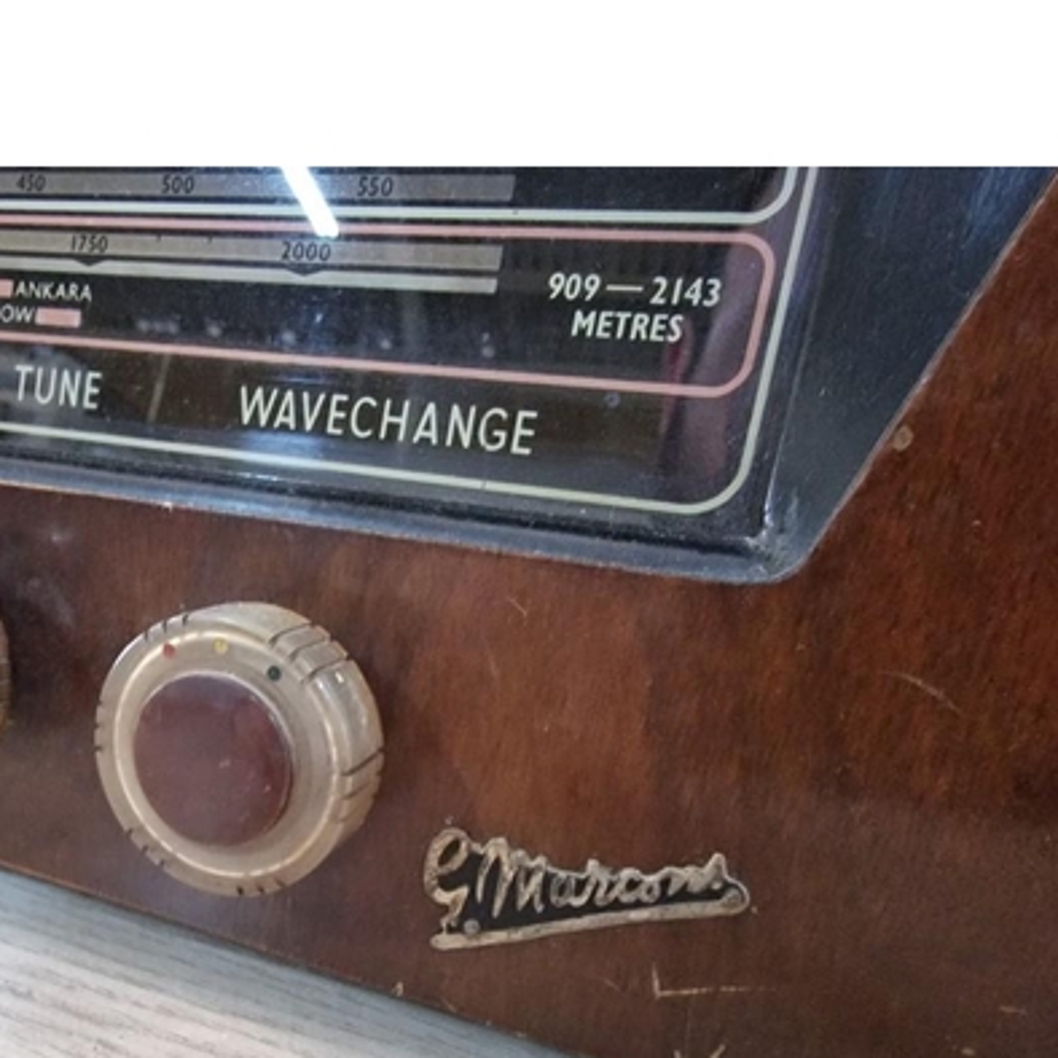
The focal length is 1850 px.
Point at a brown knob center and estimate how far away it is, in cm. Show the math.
Position in the image: (213, 761)
Endpoints: (170, 683), (256, 836)
Size in the image = sqrt((256 - 170)**2 + (836 - 683)**2) = 176 px
Actual size ~ 2.4 cm
Distance from the camera = focal length * actual size / size in the image = 1850 * 2.4 / 176 = 25.2 cm
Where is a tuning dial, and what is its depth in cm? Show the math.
Position in the image: (237, 747)
Endpoints: (183, 616), (294, 879)
Size in the image = sqrt((294 - 183)**2 + (879 - 616)**2) = 285 px
Actual size ~ 3.9 cm
Distance from the camera = focal length * actual size / size in the image = 1850 * 3.9 / 285 = 25.3 cm
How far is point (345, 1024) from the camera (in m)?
0.28
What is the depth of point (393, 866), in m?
0.27
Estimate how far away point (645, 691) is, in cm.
24.3
